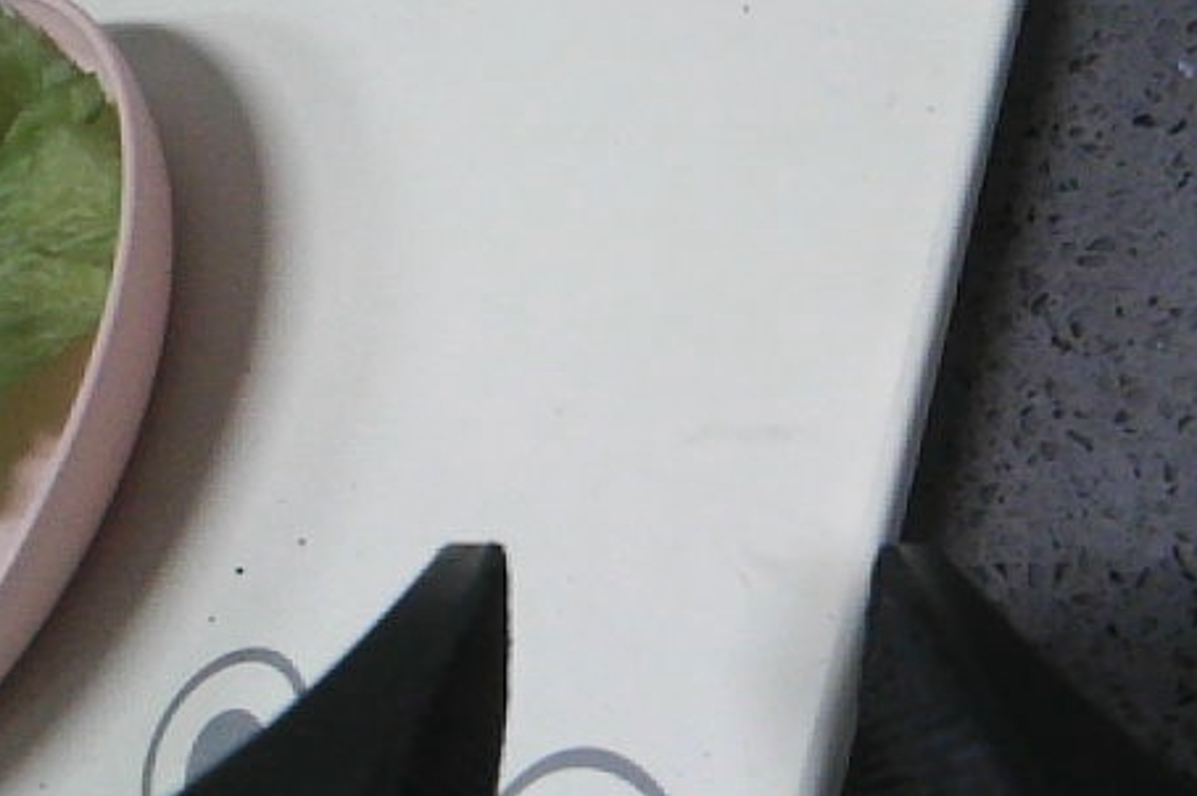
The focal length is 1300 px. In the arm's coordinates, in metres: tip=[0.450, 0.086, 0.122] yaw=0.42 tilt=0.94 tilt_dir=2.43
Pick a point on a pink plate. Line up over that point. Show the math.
Pink plate: at (3, 581)
Where the gripper would land: (831, 699)
Gap right in the picture ≈ -0.138 m
Gap up in the picture ≈ 0.028 m
Picture right, in the arm's axes = (cos(yaw), sin(yaw)) = (cos(0.42), sin(0.42)) = (0.913, 0.408)
Picture up, in the arm's axes = (-sin(yaw), cos(yaw)) = (-0.408, 0.913)
Move = gap right * picture right + gap up * picture up = -0.138 * (0.913, 0.408) + 0.028 * (-0.408, 0.913) = (-0.137, -0.031) m
New position = tip + move = (0.450, 0.086) + (-0.137, -0.031) = (0.313, 0.055) m
Length of the move = sqrt((-0.137)^2 + (-0.031)^2) = 0.140 m
Lined up before moving (within 0.02 m)? 0.140 >= 0.02, so no
